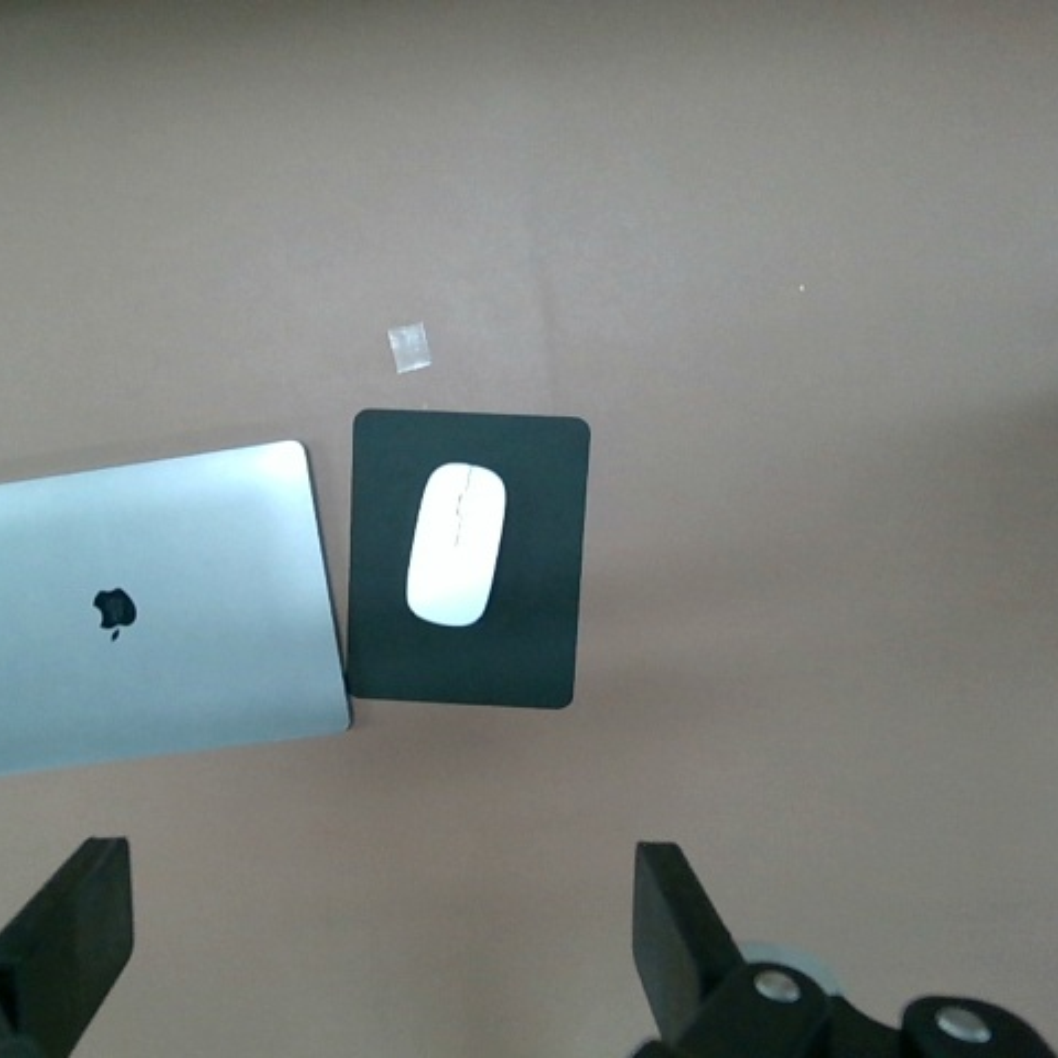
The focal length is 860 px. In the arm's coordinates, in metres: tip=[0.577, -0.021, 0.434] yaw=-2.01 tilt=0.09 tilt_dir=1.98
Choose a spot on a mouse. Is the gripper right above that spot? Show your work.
Mouse: at (455, 556)
Where the gripper would land: (462, 529)
Offset right in the picture ≈ -0.005 m
Offset up in the picture ≈ -0.019 m
Picture right, in the arm's axes = (cos(yaw), sin(yaw)) = (cos(-2.01), sin(-2.01)) = (-0.425, -0.905)
Picture up, in the arm's axes = (-sin(yaw), cos(yaw)) = (0.905, -0.425)
Move = offset right × picture right + offset up × picture up = -0.005 × (-0.425, -0.905) + (-0.019) × (0.905, -0.425) = (-0.015, 0.013) m
Goal = tip + move = (0.577, -0.021) + (-0.015, 0.013) = (0.562, -0.008) m
Length of the move = √((-0.015)² + 0.013²) = 0.01985 m
Lined up (within 0.02 m)? 0.01985 < 0.02, so yes
